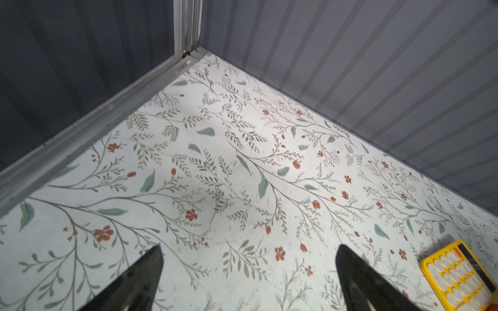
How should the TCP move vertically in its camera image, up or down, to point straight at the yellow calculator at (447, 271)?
Down.
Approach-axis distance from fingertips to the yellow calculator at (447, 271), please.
About 11.7cm.
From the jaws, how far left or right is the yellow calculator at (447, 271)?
33.9cm to the right.
